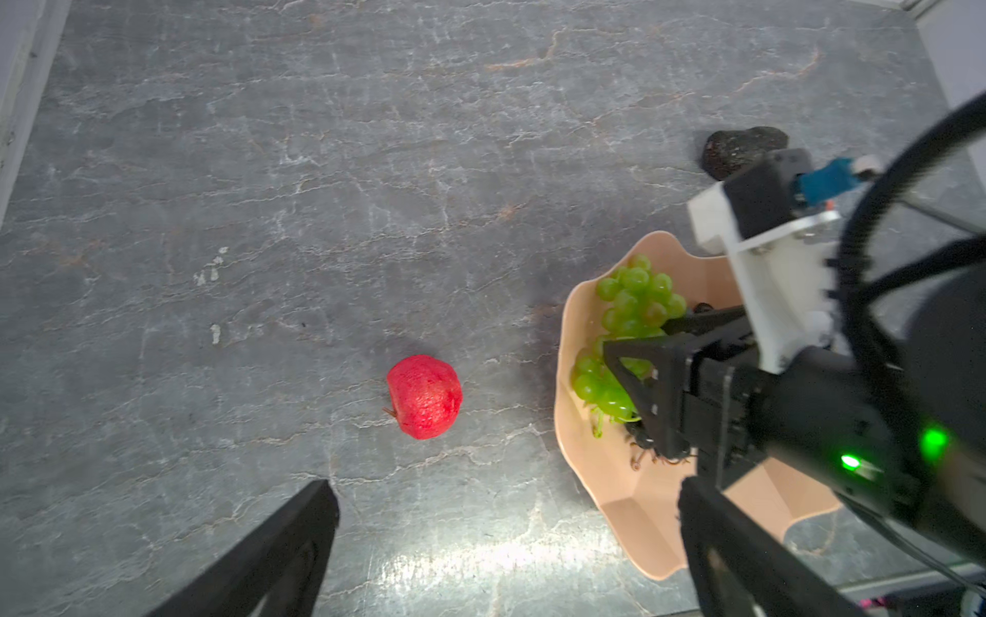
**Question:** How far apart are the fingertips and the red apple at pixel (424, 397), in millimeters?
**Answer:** 159 millimeters

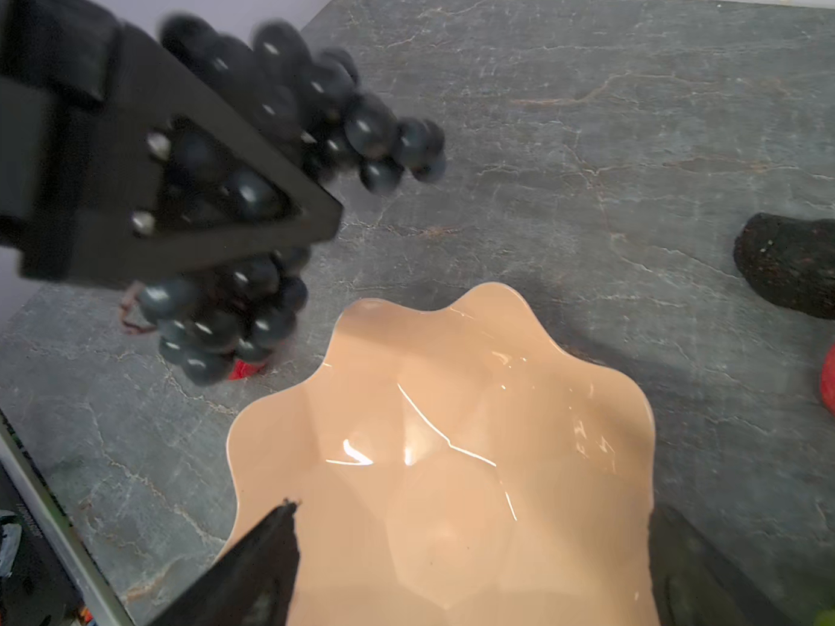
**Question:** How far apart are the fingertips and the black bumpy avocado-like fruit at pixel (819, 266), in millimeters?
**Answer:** 250 millimeters

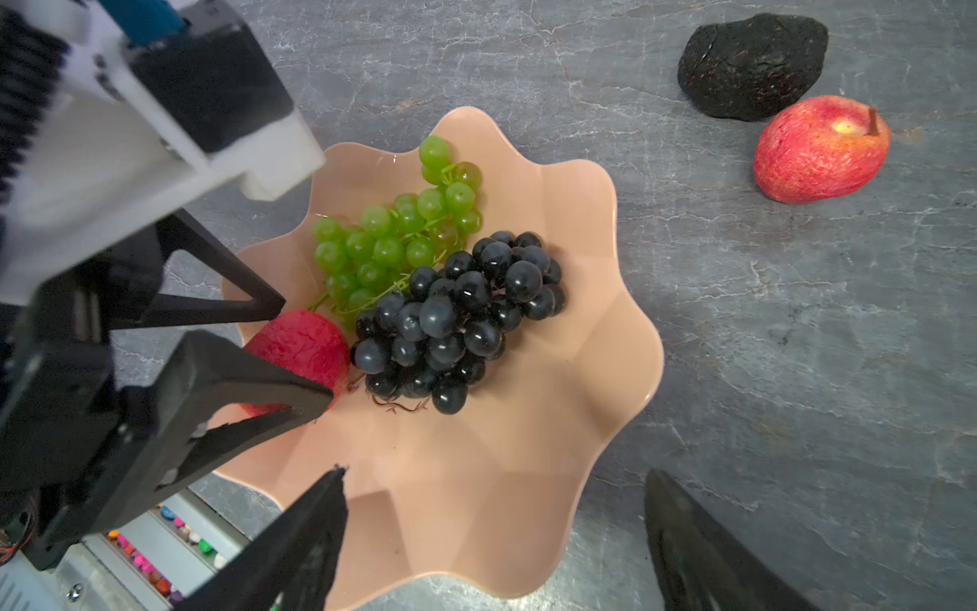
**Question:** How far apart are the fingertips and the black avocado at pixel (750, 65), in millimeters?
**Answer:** 274 millimeters

